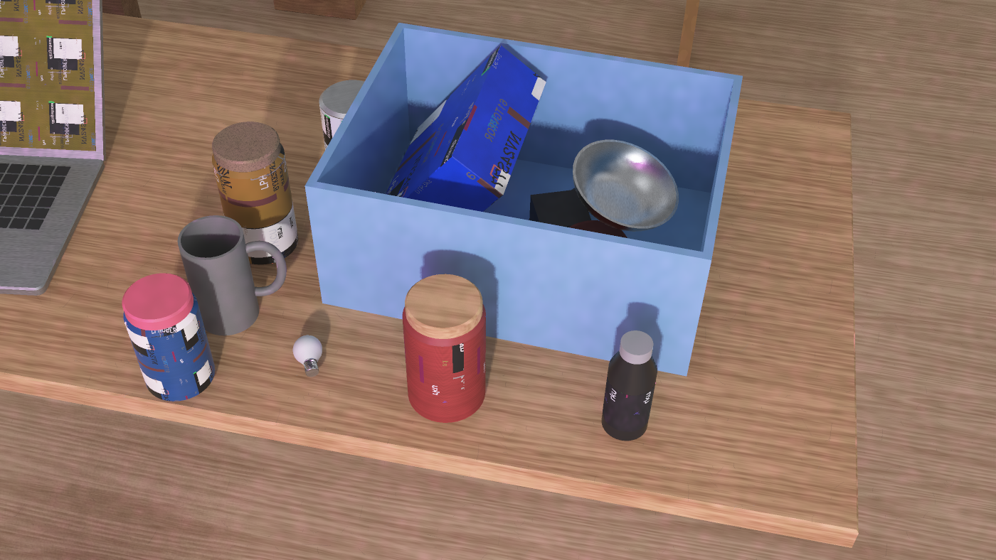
Of the bulb @ (308, 353) and point (174, 34), the shallower in depth is the bulb @ (308, 353).
The depth offset of point (210, 134) relative to the box @ (472, 138) is 274 mm.
Given point (928, 559) and the jar @ (168, 337), the farther one from the lens is point (928, 559).
From the viewpoint of this photo, point (662, 336) is 1110 mm away.
Between point (528, 214) and point (644, 289), the one that comes first in depth is point (644, 289).
The depth of point (412, 197) is 1158 mm.
In the real scene, the jar @ (168, 337) and the bulb @ (308, 353) are separated by 147 mm, point to point.
